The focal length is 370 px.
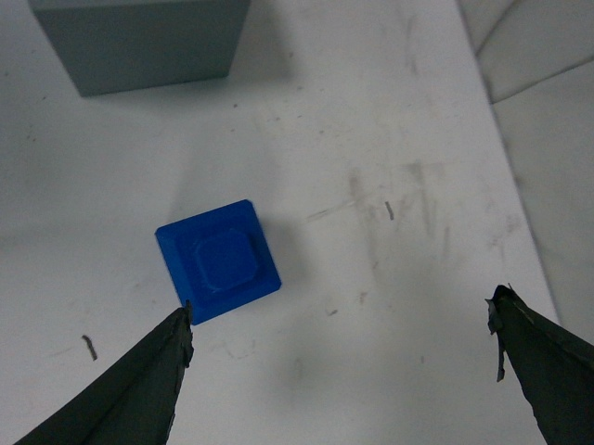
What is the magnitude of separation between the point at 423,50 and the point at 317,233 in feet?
0.603

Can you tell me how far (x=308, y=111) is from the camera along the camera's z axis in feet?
0.871

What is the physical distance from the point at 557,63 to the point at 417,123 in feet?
0.324

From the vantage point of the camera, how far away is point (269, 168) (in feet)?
0.825

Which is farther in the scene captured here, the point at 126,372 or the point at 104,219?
the point at 104,219

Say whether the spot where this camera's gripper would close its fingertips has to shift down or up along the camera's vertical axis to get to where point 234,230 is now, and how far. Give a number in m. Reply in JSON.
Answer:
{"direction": "up", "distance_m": 0.021}

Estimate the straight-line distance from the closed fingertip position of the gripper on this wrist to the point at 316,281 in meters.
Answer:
0.156

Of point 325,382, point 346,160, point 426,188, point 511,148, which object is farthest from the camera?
point 511,148

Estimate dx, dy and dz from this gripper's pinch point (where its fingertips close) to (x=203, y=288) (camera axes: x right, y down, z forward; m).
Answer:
(-0.047, 0.004, 0.056)

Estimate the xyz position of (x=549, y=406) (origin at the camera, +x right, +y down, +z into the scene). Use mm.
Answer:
(57, 40, 82)

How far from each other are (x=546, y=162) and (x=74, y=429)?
0.336m

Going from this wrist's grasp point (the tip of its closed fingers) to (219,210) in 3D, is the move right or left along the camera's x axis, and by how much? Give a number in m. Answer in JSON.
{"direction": "left", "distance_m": 0.043}

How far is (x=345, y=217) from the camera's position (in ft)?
0.879

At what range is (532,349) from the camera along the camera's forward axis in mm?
86

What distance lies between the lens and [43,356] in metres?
0.197

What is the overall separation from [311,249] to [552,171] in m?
0.201

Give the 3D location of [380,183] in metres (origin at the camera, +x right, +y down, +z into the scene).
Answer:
(0.063, -0.033, 0.281)

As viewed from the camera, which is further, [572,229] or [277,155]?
[572,229]

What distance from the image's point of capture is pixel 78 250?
0.207 metres

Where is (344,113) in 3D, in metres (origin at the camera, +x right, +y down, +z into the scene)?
(0.035, -0.085, 0.276)

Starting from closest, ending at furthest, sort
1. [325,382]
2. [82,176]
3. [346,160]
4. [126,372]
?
1. [126,372]
2. [82,176]
3. [325,382]
4. [346,160]

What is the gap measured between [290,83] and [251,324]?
0.552 ft

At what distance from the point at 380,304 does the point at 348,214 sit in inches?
2.78

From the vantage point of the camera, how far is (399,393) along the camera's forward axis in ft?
0.888

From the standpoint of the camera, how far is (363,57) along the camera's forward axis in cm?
28.6

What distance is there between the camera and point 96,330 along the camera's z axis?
20.7 cm

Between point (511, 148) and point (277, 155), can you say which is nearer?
point (277, 155)
